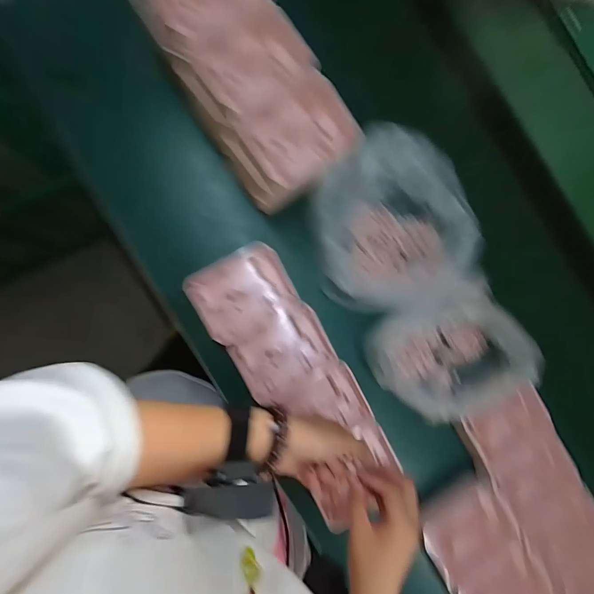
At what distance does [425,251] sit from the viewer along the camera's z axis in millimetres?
508

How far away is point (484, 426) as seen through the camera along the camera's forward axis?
49.2cm

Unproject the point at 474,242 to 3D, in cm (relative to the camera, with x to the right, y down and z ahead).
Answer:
(24.2, -7.4, 44.9)

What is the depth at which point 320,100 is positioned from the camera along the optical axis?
0.403 m

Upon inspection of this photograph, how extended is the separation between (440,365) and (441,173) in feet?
0.928

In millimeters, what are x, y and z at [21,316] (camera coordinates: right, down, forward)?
(-871, 63, 1044)

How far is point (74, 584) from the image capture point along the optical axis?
13.6 cm

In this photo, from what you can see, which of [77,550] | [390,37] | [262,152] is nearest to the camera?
[77,550]

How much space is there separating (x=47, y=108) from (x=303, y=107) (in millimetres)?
360

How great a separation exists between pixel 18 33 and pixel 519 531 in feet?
3.111

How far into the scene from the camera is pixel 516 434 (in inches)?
20.04

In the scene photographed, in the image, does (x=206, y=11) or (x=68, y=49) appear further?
(x=68, y=49)

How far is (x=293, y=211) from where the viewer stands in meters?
0.502

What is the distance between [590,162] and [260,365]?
73.8 cm

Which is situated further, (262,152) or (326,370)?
(326,370)

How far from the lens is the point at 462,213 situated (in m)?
0.450

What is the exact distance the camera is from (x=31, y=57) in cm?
42.3

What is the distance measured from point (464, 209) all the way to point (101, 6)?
572mm

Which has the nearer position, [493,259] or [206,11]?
[206,11]

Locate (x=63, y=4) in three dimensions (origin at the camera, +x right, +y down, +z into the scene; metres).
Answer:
(-0.303, -0.379, 0.427)

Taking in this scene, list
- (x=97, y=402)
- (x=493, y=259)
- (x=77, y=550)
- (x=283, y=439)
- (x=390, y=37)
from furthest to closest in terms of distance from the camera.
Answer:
(x=493, y=259) > (x=390, y=37) > (x=283, y=439) > (x=97, y=402) > (x=77, y=550)

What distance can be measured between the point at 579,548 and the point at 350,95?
80.7 centimetres

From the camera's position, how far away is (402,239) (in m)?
0.515
